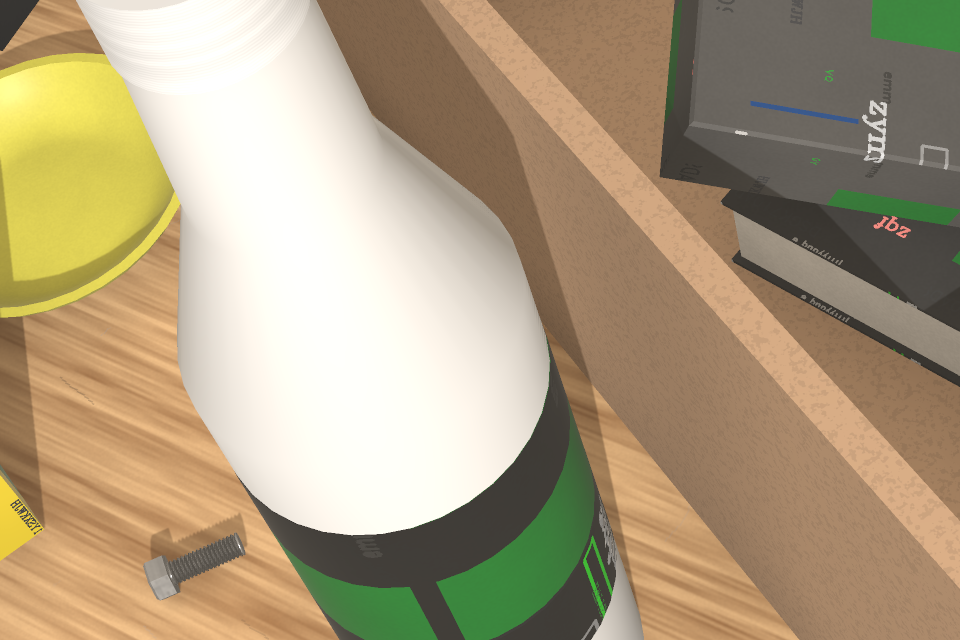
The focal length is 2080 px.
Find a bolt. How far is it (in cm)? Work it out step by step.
Location: (190, 565)
Opposite edges: (149, 583), (241, 543)
Size in pixels = √((241 - 149)² + (583 - 543)²) = 100 px
Physical size ≈ 2.3 cm
Distance from the camera = focal length × physical size / size in pixels = 2080 × 2.3 / 100 = 47.8 cm
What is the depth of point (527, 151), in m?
0.41
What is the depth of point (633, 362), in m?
0.44
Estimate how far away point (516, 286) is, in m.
0.34
